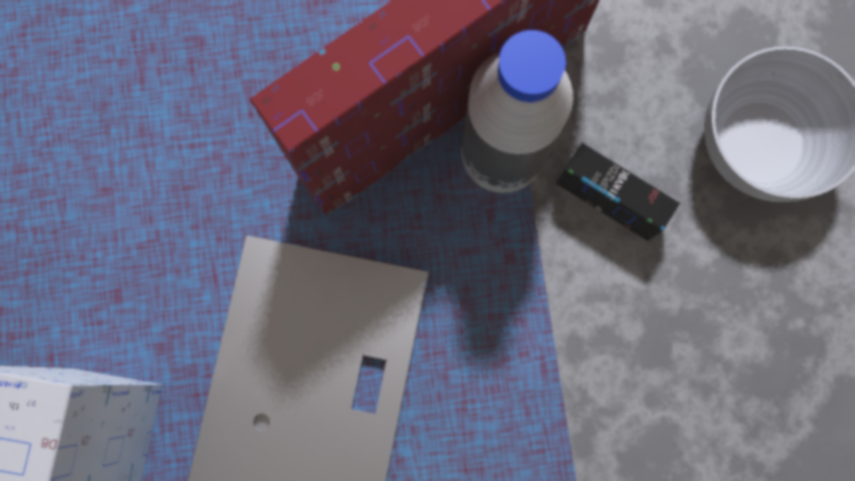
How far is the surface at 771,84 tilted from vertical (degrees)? 36 degrees
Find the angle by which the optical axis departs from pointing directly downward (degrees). 9 degrees
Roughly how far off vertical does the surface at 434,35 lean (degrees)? 90 degrees
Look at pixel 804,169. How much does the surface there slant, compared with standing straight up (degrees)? 43 degrees
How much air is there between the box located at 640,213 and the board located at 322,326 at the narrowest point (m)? 0.10 metres
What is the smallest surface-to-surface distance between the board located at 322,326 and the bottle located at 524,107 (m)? 0.06 metres
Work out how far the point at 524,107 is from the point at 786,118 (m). 0.23 metres
